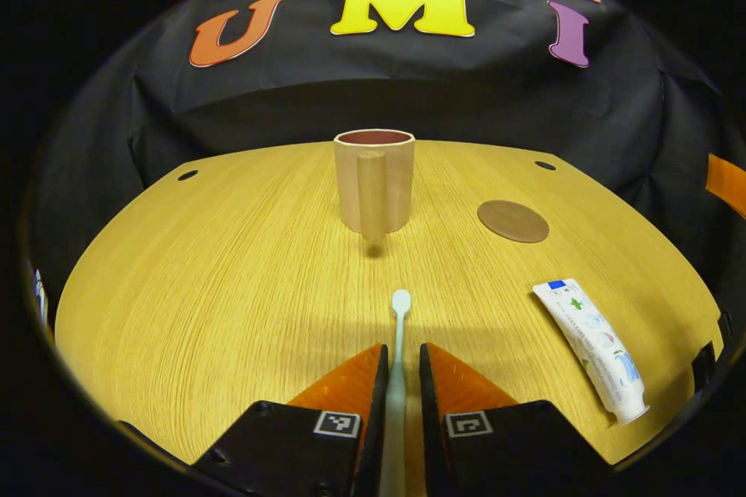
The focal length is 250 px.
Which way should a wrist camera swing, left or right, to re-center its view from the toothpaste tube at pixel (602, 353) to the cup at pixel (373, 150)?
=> Left
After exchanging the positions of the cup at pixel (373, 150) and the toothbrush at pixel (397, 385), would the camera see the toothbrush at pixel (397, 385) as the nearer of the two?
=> No
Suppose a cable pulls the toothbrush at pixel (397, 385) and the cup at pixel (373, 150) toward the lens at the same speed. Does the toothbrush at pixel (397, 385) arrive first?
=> Yes
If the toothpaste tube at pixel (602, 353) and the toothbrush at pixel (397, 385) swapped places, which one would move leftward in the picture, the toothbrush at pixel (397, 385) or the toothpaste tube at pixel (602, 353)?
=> The toothpaste tube
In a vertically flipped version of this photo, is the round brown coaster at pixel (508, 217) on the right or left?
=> Right
